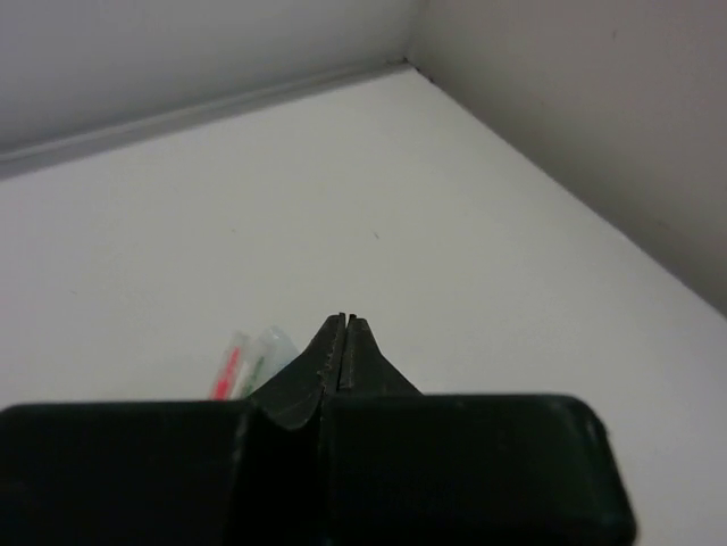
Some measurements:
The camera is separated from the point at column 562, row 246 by 50.7 cm.
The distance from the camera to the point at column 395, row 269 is 43.0 cm.
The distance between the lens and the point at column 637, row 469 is 35.9 cm.
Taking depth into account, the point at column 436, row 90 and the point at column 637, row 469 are 53.7 cm apart.
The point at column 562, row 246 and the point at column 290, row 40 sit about 42.4 cm from each other.
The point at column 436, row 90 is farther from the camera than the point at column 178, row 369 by 33.3 cm.
